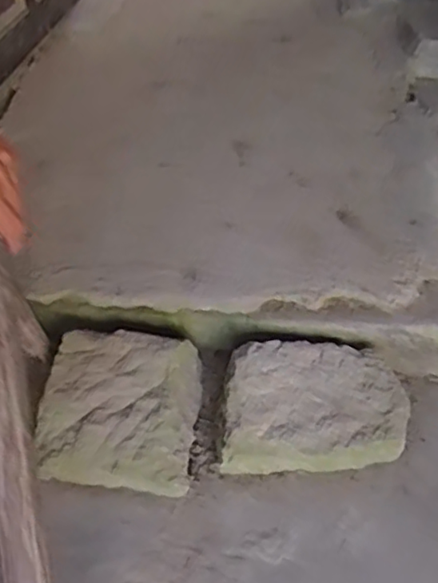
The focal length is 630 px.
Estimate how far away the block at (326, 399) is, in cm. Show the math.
Endpoints: (221, 406), (410, 406)
Actual size ≈ 40.4 cm
Size in the image = 410 - 221 = 189 px
Distance from the camera = focal length · actual size / size in the image = 630 · 40.4 / 189 = 134.7 cm
